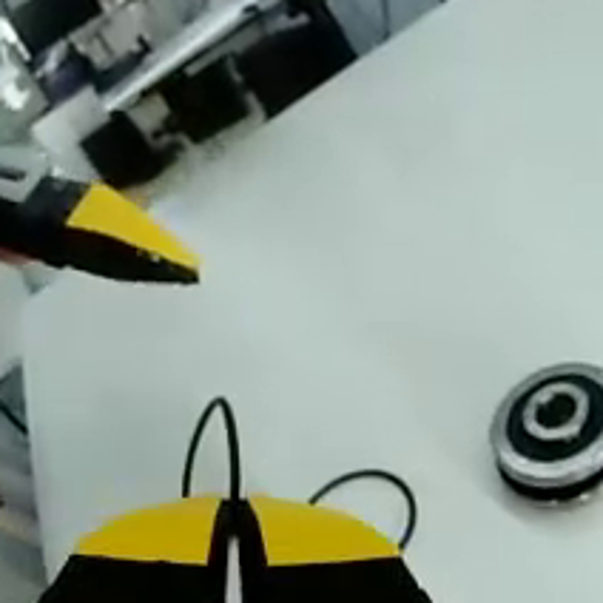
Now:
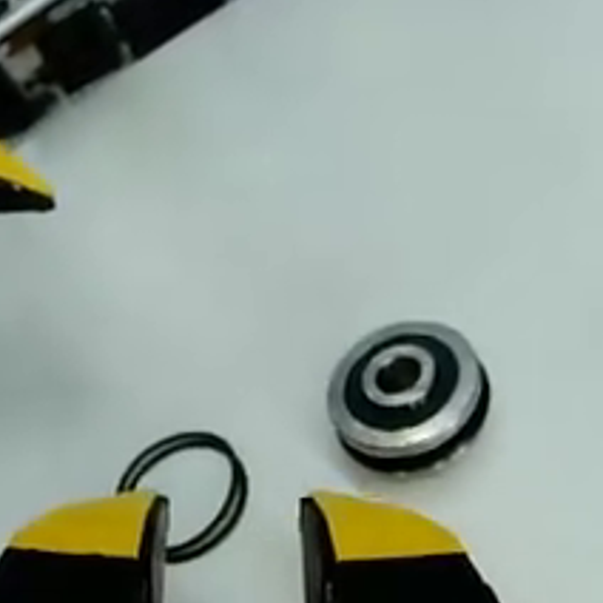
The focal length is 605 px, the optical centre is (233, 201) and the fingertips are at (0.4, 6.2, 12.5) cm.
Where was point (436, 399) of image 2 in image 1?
[589, 434]
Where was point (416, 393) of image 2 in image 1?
[571, 428]
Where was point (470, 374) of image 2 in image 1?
out of view
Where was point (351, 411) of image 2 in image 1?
[512, 444]
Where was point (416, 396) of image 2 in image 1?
[571, 431]
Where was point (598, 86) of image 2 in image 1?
out of view
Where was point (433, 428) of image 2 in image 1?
[584, 460]
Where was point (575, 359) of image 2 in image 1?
out of view
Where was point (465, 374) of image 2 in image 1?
out of view
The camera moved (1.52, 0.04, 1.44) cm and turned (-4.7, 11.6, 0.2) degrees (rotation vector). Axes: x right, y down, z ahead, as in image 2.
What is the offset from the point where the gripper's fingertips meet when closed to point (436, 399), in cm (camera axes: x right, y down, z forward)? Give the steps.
Same point in image 1: (589, 434)
Lens distortion: too large to triangulate
Depth by eye ≈ 13.7 cm
Right of the camera ≈ 5.0 cm
Down from the camera ≈ 4.9 cm
From the fingertips = (right, down, depth) − fingertips = (5.0, 4.9, 13.7) − (0.4, 6.2, 12.5) = (4.6, -1.3, 1.2) cm
Between the fingers? maybe
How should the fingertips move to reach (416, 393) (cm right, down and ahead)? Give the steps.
Same point in image 1: (571, 428)
Lens distortion: too large to triangulate
Depth by eye ≈ 13.8 cm
Right of the camera ≈ 4.5 cm
Down from the camera ≈ 4.7 cm
From the fingertips = (right, down, depth) − fingertips = (4.5, 4.7, 13.8) − (0.4, 6.2, 12.5) = (4.1, -1.5, 1.3) cm
Between the fingers? maybe
